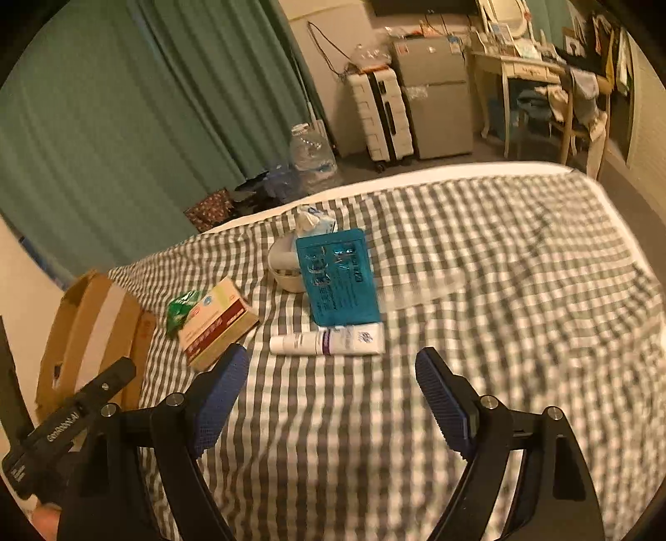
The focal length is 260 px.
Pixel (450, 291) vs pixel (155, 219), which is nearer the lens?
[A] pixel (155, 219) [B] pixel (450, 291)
B
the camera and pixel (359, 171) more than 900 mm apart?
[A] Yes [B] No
A
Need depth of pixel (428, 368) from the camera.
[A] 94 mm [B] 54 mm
A
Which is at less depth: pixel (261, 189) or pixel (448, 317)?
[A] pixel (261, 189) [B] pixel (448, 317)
B
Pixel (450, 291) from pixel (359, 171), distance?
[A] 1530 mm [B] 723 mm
A
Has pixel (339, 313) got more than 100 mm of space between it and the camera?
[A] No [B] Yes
B
